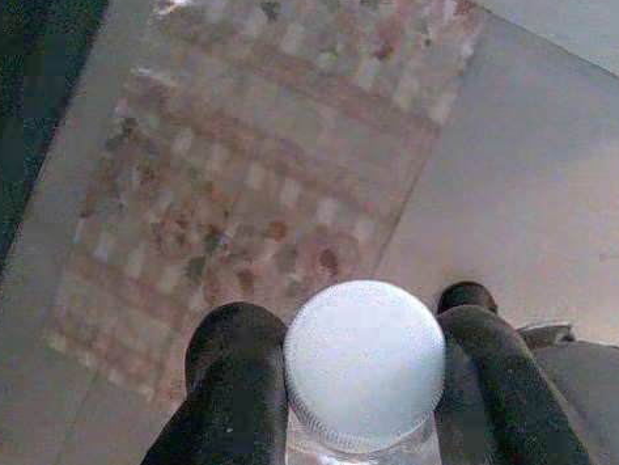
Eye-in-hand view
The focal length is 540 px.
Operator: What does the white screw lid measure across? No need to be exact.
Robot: 3 centimeters
